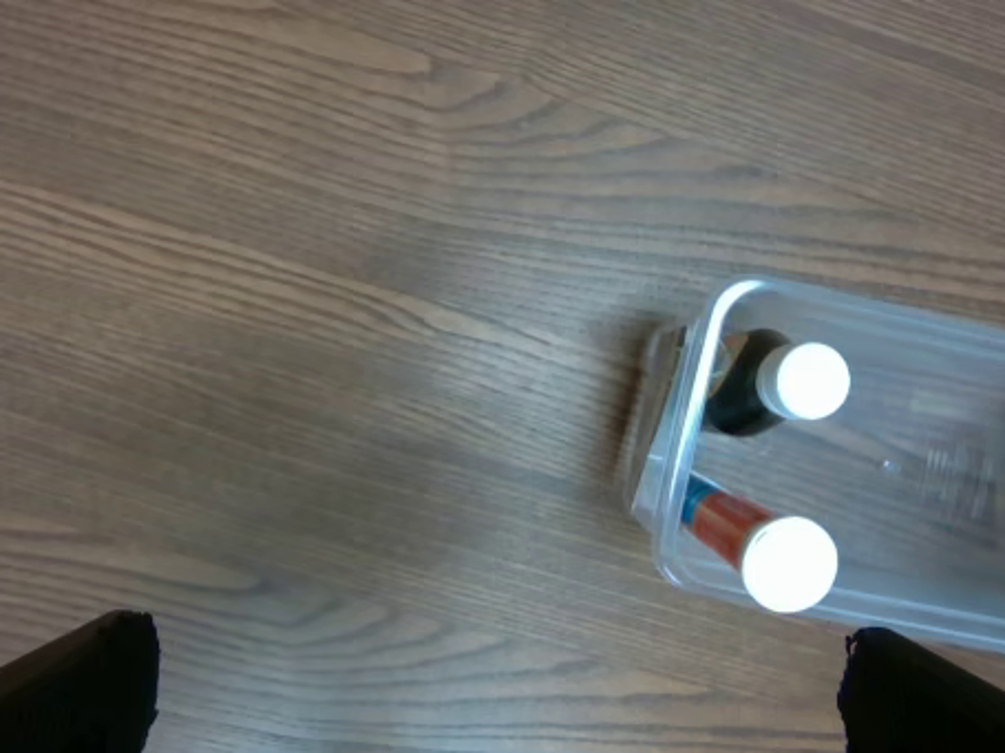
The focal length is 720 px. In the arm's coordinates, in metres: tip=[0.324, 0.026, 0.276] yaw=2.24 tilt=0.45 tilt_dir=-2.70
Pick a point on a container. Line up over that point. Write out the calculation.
Container: at (984, 473)
Spot straight below the gripper: (437, 452)
Error right in the image ~ 0.308 m
Error up in the image ~ -0.010 m
Image right, in the arm's axes = (cos(yaw), sin(yaw)) = (cos(2.24), sin(2.24)) = (-0.620, 0.784)
Image up, in the arm's axes = (-sin(yaw), cos(yaw)) = (-0.784, -0.620)
Move = error right * image right + error up * image up = 0.308 * (-0.620, 0.784) + (-0.010) * (-0.784, -0.620) = (-0.183, 0.248) m
New position = tip + move = (0.324, 0.026) + (-0.183, 0.248) = (0.141, 0.274) m
Distance to move = sqrt((-0.183)**2 + 0.248**2) = 0.308 m
Lined up before moving (within 0.02 m)? 0.308 >= 0.02, so no
